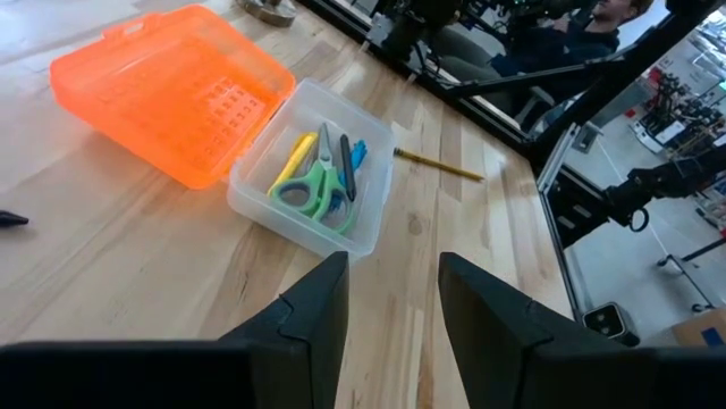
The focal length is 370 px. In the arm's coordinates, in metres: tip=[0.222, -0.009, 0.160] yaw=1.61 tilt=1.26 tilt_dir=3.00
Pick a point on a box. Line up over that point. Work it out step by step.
Box: at (312, 170)
Where the gripper would land: below the image
Gap right in the image ~ 0.005 m
Gap up in the image ~ 0.223 m
Image right, in the arm's axes = (cos(yaw), sin(yaw)) = (cos(1.61), sin(1.61)) = (-0.039, 0.999)
Image up, in the arm's axes = (-sin(yaw), cos(yaw)) = (-0.999, -0.039)
Move = gap right * image right + gap up * image up = 0.005 * (-0.039, 0.999) + 0.223 * (-0.999, -0.039) = (-0.223, -0.004) m
Target = tip + move = (0.222, -0.009) + (-0.223, -0.004) = (-0.001, -0.013) m
Distance to move = sqrt((-0.223)**2 + (-0.004)**2) = 0.223 m
Lined up before the move (within 0.02 m)? 0.223 >= 0.02, so no
